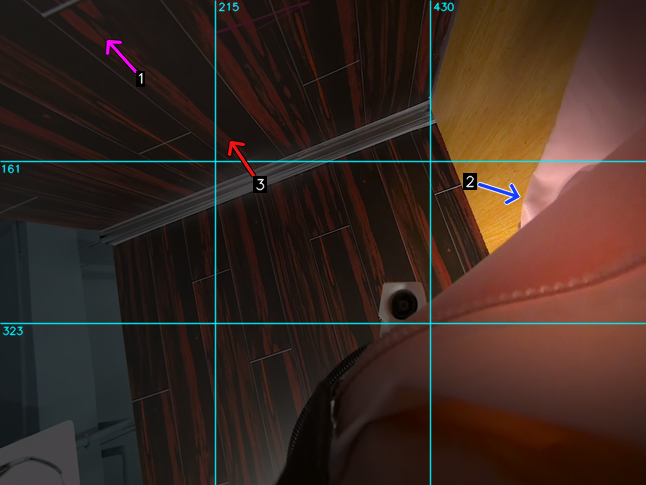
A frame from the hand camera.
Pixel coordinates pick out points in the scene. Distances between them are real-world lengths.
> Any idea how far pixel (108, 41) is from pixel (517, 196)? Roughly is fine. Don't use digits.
fifty-eight centimetres
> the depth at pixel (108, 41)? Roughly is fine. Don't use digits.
thirty-five centimetres
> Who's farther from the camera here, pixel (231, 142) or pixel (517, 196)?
pixel (231, 142)
